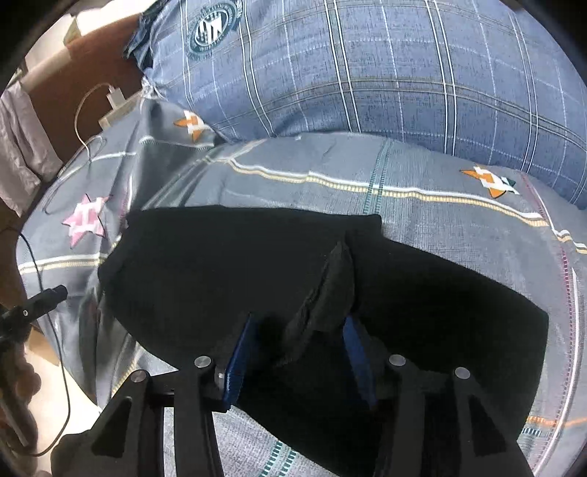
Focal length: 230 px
In this picture, how far from the camera is point column 235, row 128? Roughly is fine.
Approximately 39 cm.
Looking at this photo, would you say point column 334, row 98 is nearer to the camera than point column 221, row 256? (yes/no)
No.
How far do you reckon point column 334, row 98 is from point column 433, row 298? Roughly is fine.
Approximately 32 cm.
How far back from the lens is point column 220, row 433? Roughly is fine.
Approximately 12 cm.
Tell me whether point column 466, row 217 is closer to the camera than point column 433, row 298. (yes/no)
No.
